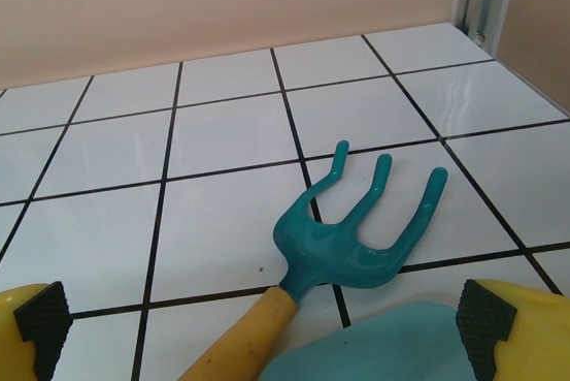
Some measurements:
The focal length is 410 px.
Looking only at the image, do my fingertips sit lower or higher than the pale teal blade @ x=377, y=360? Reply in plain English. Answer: In the image, the fingertips appear higher than the pale teal blade @ x=377, y=360.
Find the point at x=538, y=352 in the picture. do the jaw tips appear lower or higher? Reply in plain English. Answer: The jaw tips are higher in the picture.
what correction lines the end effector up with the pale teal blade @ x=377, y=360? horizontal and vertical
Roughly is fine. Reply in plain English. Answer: To aim the arm at the pale teal blade @ x=377, y=360, jog it 48 millimeters to the right and 75 millimeters down.
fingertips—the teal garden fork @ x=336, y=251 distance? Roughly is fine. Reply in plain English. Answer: The distance from the fingertips to the teal garden fork @ x=336, y=251 is 130 millimeters.
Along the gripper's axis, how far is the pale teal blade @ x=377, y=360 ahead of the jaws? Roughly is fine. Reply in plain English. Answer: The axial distance from the jaws to the pale teal blade @ x=377, y=360 is 41 millimeters.
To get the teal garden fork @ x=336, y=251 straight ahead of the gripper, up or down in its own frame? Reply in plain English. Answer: In the gripper frame, pointing straight at the teal garden fork @ x=336, y=251 requires the gripper to move down.
